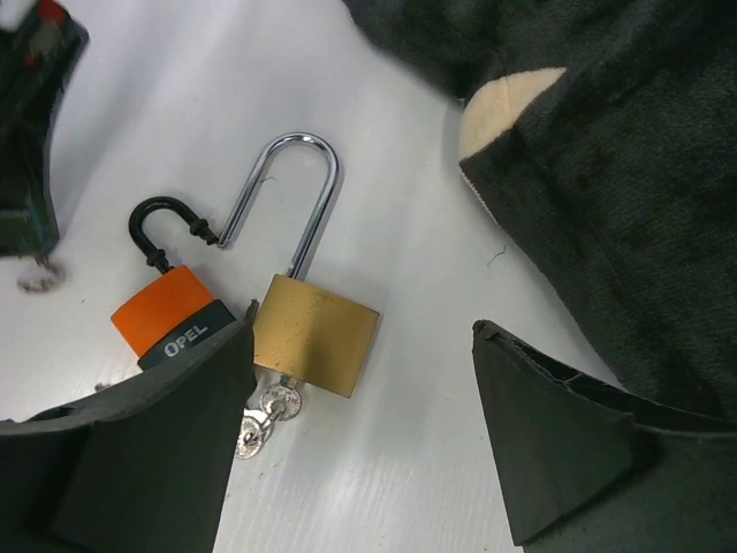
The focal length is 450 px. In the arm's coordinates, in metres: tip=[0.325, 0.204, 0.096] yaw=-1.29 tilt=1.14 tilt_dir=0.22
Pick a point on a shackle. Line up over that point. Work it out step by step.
Shackle: at (295, 138)
Going straight down, the gripper lands at: (344, 347)
Error right in the image ≈ -0.029 m
Error up in the image ≈ 0.117 m
Image right, in the arm's axes = (cos(yaw), sin(yaw)) = (cos(-1.29), sin(-1.29)) = (0.277, -0.961)
Image up, in the arm's axes = (-sin(yaw), cos(yaw)) = (0.961, 0.277)
Move = error right · image right + error up · image up = -0.029 · (0.277, -0.961) + 0.117 · (0.961, 0.277) = (0.104, 0.060) m
Goal = tip + move = (0.325, 0.204) + (0.104, 0.060) = (0.429, 0.264) m
Distance to move = √(0.104² + 0.060²) = 0.120 m
Lined up already (within 0.02 m)? 0.120 ≥ 0.02, so no
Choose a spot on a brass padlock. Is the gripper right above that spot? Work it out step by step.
Brass padlock: at (313, 333)
Going straight down, the gripper lands at: (344, 347)
Error right in the image ≈ -0.015 m
Error up in the image ≈ 0.006 m
Image right, in the arm's axes = (cos(yaw), sin(yaw)) = (cos(-1.29), sin(-1.29)) = (0.277, -0.961)
Image up, in the arm's axes = (-sin(yaw), cos(yaw)) = (0.961, 0.277)
Move = error right · image right + error up · image up = -0.015 · (0.277, -0.961) + 0.006 · (0.961, 0.277) = (0.002, 0.016) m
Goal = tip + move = (0.325, 0.204) + (0.002, 0.016) = (0.327, 0.220) m
Distance to move = √(0.002² + 0.016²) = 0.016 m
Lined up (within 0.02 m)? 0.016 < 0.02, so yes
